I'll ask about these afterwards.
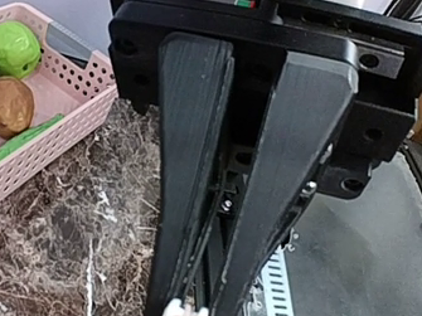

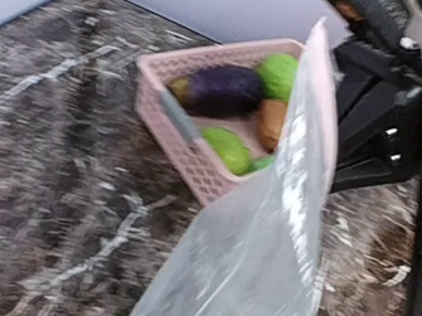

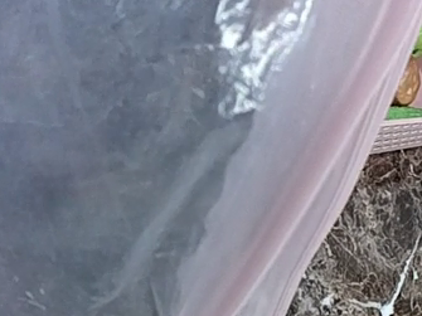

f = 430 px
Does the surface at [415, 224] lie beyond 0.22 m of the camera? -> yes
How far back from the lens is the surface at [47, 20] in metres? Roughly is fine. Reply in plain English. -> Somewhere near 0.30 m.
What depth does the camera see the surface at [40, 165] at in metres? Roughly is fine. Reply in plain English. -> It's roughly 0.27 m from the lens.
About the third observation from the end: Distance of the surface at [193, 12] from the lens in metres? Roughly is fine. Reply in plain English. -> 0.12 m from the camera.
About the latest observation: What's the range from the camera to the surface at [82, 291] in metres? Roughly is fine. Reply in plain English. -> 0.25 m.
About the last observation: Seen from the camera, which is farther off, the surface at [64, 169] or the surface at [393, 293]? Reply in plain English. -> The surface at [393, 293] sits farther back.
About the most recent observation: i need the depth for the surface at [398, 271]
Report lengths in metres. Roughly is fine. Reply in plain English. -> That's 0.38 m.
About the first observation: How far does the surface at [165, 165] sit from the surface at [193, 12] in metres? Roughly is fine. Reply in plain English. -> 0.04 m
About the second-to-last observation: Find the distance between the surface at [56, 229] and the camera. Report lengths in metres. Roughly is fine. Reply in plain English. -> Close to 0.42 m.
